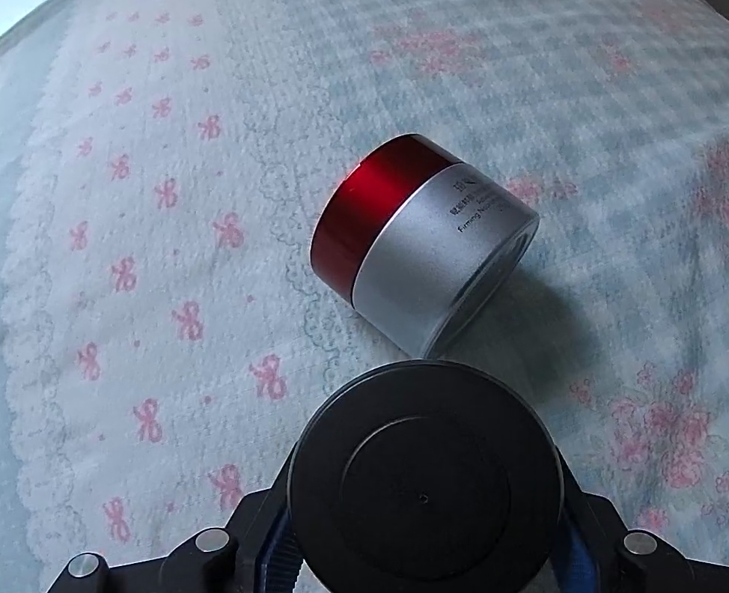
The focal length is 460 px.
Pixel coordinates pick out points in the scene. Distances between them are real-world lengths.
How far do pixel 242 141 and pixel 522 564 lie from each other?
18.4 centimetres

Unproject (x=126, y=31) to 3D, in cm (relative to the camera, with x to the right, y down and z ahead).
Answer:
(-18.0, -19.5, 26.4)

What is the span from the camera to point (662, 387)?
0.395 feet

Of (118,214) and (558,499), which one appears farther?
(118,214)

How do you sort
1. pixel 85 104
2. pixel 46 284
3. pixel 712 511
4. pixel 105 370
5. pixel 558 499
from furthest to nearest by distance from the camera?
pixel 85 104 > pixel 46 284 > pixel 105 370 > pixel 712 511 > pixel 558 499

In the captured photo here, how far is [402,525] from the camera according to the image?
0.237 ft

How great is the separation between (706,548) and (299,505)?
124 mm

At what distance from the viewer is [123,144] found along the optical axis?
202mm

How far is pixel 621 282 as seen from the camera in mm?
136

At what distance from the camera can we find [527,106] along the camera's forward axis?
174 mm

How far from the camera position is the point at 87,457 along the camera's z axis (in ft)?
0.460

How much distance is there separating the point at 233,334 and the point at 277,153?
7.7 cm

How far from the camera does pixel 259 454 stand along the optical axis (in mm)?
133

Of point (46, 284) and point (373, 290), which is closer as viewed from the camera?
point (373, 290)

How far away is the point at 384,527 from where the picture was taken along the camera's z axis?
7.2 centimetres

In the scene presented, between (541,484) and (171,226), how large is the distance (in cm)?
16.2

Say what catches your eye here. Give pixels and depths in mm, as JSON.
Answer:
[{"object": "soft bedspread", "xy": [144, 299], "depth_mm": 162}, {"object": "black-lidded jar", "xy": [425, 493], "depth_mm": 73}]

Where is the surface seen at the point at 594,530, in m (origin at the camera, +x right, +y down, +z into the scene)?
(0.043, 0.045, 0.072)
